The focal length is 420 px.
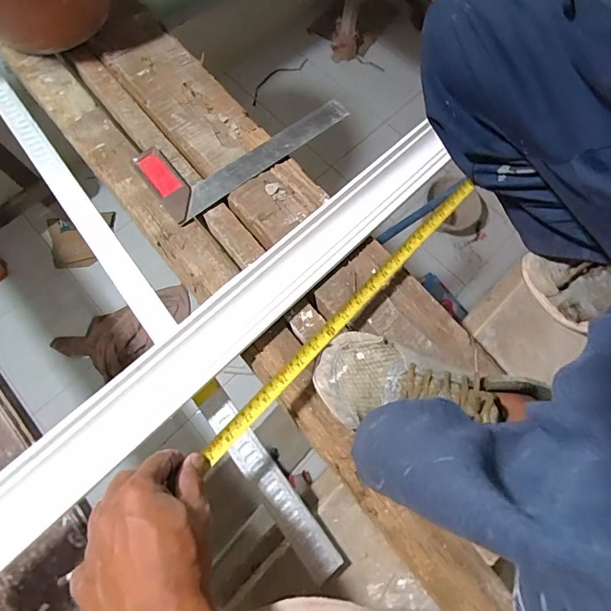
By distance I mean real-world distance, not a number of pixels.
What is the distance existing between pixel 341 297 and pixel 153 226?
10.04 inches

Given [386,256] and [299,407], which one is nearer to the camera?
[299,407]

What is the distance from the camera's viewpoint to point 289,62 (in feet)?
6.278

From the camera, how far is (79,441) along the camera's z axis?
1.369 ft

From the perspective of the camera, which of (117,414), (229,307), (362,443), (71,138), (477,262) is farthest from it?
(477,262)

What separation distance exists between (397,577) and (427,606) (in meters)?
0.037

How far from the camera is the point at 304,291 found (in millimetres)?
505

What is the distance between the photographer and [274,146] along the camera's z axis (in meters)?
0.555

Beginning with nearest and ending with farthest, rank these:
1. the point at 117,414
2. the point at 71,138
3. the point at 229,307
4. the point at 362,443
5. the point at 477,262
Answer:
the point at 362,443 → the point at 117,414 → the point at 229,307 → the point at 71,138 → the point at 477,262

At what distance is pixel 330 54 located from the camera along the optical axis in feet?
6.382

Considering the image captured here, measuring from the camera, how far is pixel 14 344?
4.951 ft

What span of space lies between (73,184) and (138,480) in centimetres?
40.7

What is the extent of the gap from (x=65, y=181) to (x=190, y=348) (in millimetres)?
308

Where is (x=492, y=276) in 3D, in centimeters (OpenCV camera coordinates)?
(78.8, -14.9, 185.7)

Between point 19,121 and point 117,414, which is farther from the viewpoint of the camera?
point 19,121

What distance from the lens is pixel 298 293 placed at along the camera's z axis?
50.3 centimetres

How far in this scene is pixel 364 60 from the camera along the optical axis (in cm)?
200.3

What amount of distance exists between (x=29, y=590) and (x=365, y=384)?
0.439 meters

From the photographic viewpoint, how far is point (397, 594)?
1.658ft

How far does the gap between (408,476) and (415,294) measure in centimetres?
35.5

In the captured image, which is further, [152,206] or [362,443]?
[152,206]

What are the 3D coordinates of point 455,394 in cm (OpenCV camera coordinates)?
(13.6, 7.6, 41.8)

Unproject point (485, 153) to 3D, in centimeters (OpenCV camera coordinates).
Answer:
(21.1, -18.4, 48.8)
